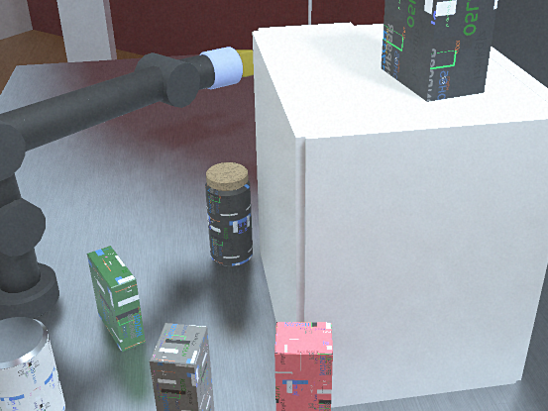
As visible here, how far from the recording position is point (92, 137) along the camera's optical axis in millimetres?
1322

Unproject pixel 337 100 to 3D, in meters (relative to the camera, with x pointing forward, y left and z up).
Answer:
(0.633, -0.059, 0.098)

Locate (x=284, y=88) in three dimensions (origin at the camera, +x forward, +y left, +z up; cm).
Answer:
(65.9, -1.1, 11.4)

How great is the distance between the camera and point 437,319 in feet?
2.28

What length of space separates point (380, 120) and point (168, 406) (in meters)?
0.30

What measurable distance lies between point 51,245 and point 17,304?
0.18m

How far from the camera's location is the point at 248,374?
0.78m

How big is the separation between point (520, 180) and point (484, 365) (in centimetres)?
23.0

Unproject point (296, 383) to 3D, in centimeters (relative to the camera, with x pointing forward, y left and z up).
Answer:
(57.5, -1.9, -15.0)

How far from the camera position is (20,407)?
2.223 feet

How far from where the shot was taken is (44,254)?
3.249 feet

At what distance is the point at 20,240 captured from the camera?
2.675 feet

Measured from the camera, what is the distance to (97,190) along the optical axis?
114.4cm

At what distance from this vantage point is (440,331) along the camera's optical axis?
70.3 centimetres

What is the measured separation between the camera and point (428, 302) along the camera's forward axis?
0.68 m

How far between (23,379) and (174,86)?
18.93 inches
